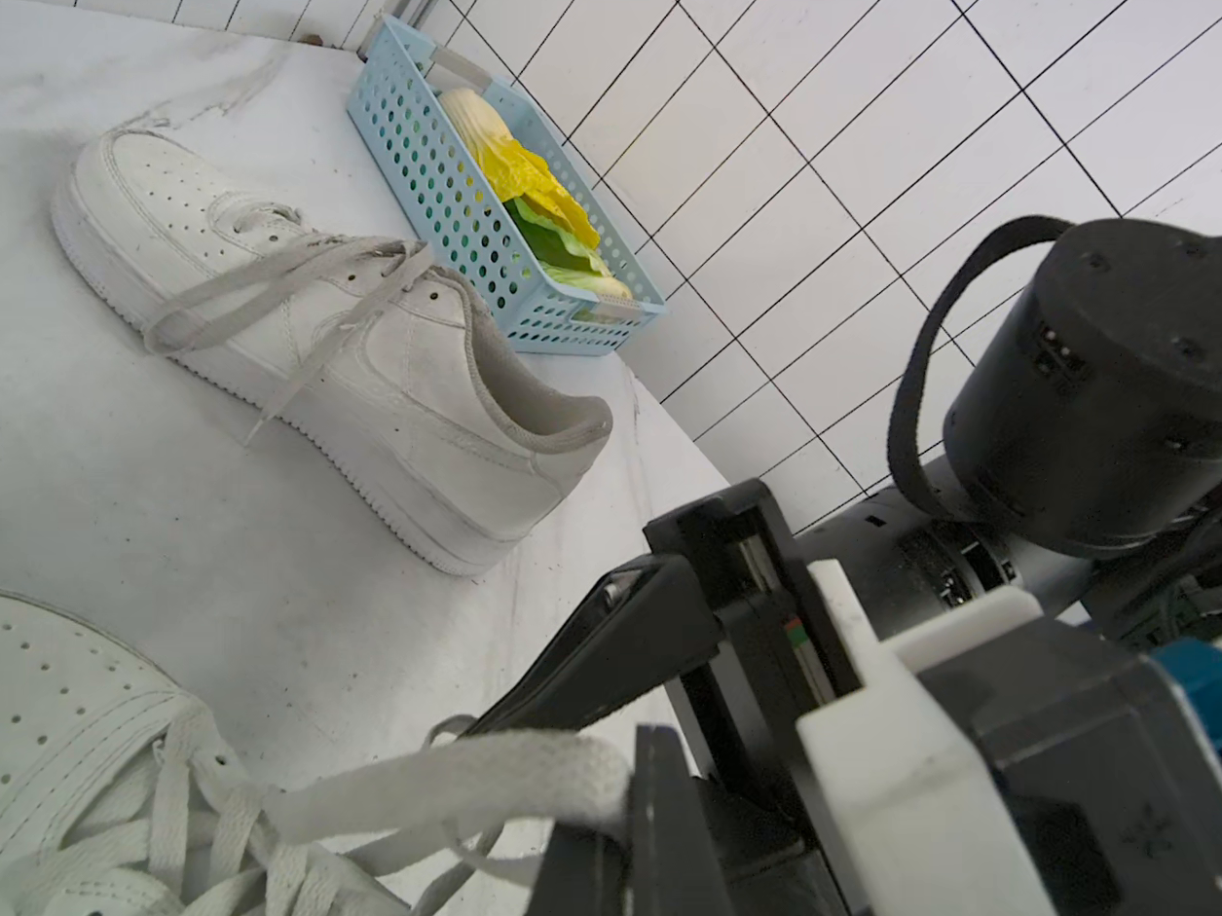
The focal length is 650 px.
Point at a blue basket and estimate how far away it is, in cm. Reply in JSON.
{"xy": [553, 318], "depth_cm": 51.0}
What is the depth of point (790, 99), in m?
0.615
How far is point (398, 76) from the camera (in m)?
0.522
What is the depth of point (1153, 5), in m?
0.516
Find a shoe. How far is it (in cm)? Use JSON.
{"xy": [326, 327], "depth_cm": 29.8}
